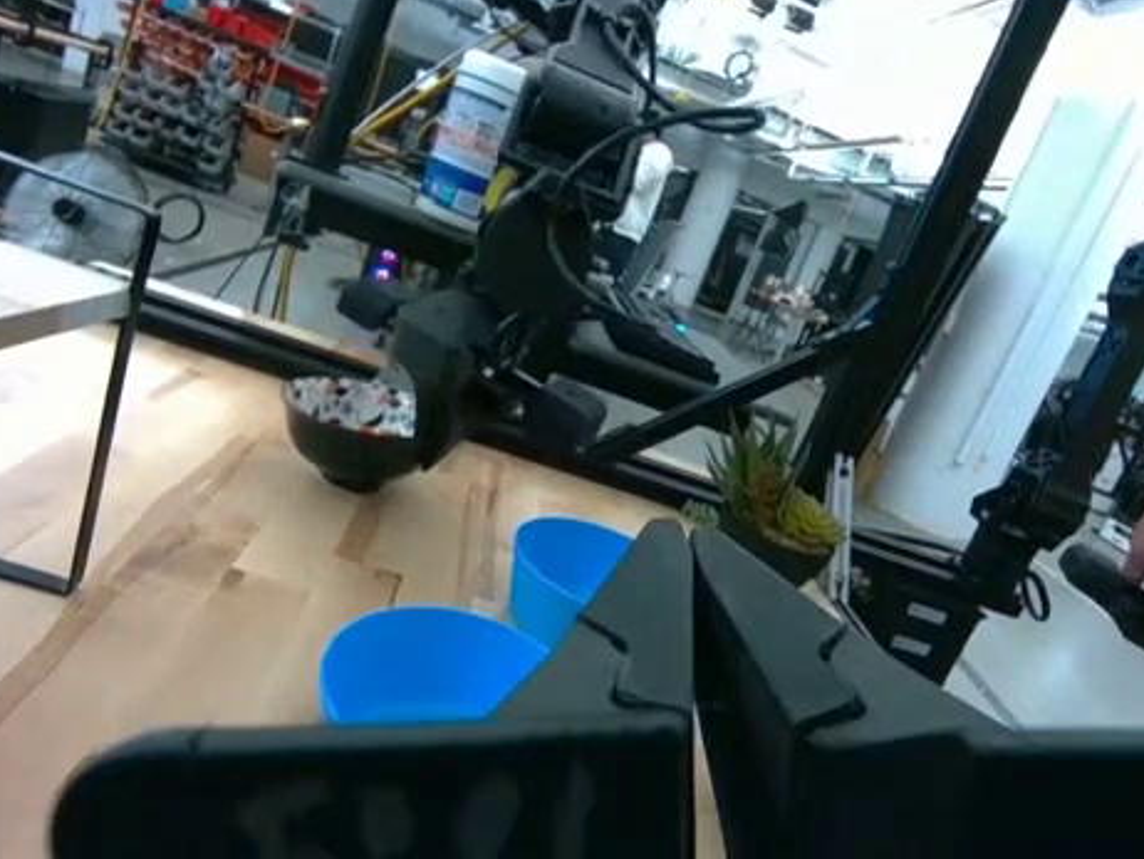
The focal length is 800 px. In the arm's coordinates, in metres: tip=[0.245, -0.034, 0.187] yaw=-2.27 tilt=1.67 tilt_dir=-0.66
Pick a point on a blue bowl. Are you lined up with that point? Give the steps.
Blue bowl: at (422, 664)
Going straight down, the gripper lands: below the image
Gap right in the image ~ -0.041 m
Gap up in the image ~ 0.270 m
Image right, in the arm's axes = (cos(yaw), sin(yaw)) = (cos(-2.27), sin(-2.27)) = (-0.644, -0.765)
Image up, in the arm's axes = (-sin(yaw), cos(yaw)) = (0.765, -0.644)
Move = gap right * image right + gap up * image up = -0.041 * (-0.644, -0.765) + 0.270 * (0.765, -0.644) = (0.233, -0.143) m
New position = tip + move = (0.245, -0.034) + (0.233, -0.143) = (0.478, -0.177) m
Length of the move = sqrt(0.233**2 + (-0.143)**2) = 0.273 m
Lined up (within 0.02 m)? 0.273 >= 0.02, so no
